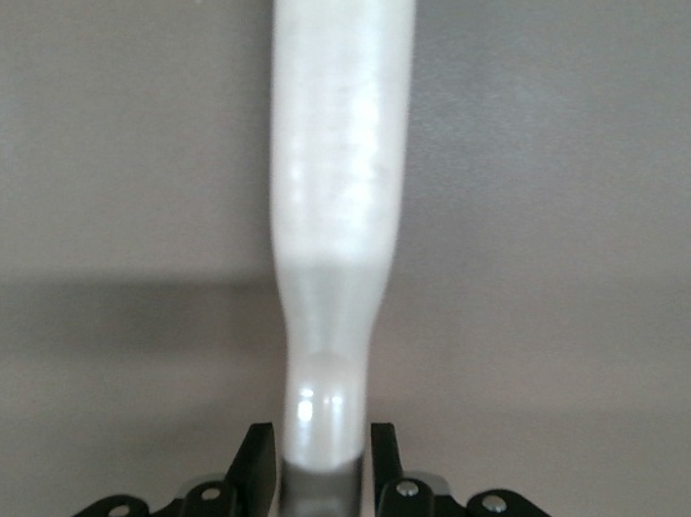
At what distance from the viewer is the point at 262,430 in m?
0.151

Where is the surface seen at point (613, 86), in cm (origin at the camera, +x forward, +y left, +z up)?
(18.7, -10.2, 6.5)

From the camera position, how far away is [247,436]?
0.147 metres

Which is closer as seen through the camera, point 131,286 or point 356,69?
point 356,69

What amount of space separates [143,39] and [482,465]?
20.9 cm

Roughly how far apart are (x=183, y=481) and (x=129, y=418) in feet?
0.109

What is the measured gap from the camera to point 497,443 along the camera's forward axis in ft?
0.655

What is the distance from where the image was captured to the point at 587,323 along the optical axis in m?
0.196

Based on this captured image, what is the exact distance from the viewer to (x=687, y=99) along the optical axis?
0.188 meters

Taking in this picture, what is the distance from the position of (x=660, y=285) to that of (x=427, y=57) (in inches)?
5.09

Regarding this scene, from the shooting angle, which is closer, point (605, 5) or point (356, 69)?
point (356, 69)

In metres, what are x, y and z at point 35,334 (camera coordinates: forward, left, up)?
(0.189, 0.118, -0.029)

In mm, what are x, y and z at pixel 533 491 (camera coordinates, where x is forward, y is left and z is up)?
(203, -79, -98)

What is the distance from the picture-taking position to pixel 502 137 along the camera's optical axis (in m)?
0.187

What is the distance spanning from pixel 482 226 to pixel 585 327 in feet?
0.195

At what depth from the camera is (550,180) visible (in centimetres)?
19.0

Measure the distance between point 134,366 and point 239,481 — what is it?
8.8 cm

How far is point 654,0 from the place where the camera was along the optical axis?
0.183 m

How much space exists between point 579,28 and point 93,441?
244mm

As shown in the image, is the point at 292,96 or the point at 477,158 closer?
the point at 292,96

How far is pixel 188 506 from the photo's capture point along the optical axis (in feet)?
0.365
